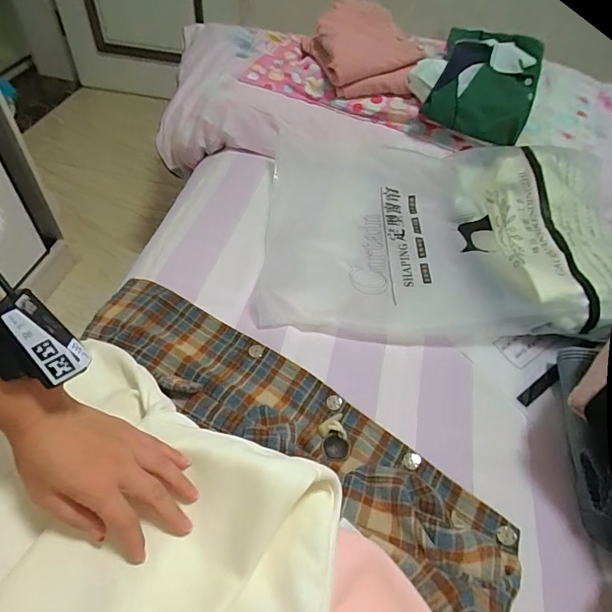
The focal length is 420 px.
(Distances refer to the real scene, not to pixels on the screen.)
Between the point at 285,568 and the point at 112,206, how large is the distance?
1.499 metres

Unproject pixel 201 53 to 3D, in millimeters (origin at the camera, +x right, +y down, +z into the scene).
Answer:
(-259, -625, 1048)

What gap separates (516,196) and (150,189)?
1.326 metres

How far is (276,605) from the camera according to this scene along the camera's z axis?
354 mm

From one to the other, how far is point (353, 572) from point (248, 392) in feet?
0.850

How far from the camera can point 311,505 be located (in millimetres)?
393

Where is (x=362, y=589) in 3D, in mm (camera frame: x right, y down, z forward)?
(51, 258, 386)

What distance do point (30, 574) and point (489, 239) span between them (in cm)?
77.4

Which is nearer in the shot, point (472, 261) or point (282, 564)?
point (282, 564)

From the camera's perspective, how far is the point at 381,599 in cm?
38.1

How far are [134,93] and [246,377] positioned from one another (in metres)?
2.003

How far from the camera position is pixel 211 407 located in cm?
52.6

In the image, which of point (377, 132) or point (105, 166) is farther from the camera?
point (105, 166)

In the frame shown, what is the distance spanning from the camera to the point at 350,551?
0.401 metres

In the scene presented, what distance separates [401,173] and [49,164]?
139.6cm

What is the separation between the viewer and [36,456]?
0.325 metres

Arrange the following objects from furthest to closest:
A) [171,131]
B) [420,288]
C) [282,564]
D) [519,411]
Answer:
[171,131] > [420,288] > [519,411] > [282,564]

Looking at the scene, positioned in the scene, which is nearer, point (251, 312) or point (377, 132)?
point (251, 312)

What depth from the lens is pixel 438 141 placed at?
0.902 meters

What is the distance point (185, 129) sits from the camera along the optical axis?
1003 mm

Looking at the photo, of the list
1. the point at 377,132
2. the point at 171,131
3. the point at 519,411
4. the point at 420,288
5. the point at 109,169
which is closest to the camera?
the point at 519,411

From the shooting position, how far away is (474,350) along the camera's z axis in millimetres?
674

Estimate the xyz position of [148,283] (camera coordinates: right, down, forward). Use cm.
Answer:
(-25.8, -3.7, 69.2)
